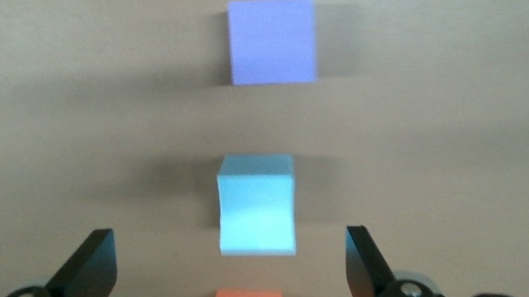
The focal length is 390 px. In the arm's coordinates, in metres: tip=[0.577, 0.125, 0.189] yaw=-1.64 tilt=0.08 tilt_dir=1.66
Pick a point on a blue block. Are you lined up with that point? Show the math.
Blue block: pixel (255, 181)
Where the gripper would land: (258, 132)
Error right in the picture ≈ 0.003 m
Error up in the picture ≈ -0.022 m
Picture right, in the arm's axes = (cos(yaw), sin(yaw)) = (cos(-1.64), sin(-1.64)) = (-0.069, -0.998)
Picture up, in the arm's axes = (-sin(yaw), cos(yaw)) = (0.998, -0.069)
Move = error right × picture right + error up × picture up = 0.003 × (-0.069, -0.998) + (-0.022) × (0.998, -0.069) = (-0.022, -0.001) m
Goal = tip + move = (0.577, 0.125) + (-0.022, -0.001) = (0.555, 0.124) m
Distance to move = √((-0.022)² + (-0.001)²) = 0.022 m
Lined up (within 0.02 m)? 0.022 ≥ 0.02, so no
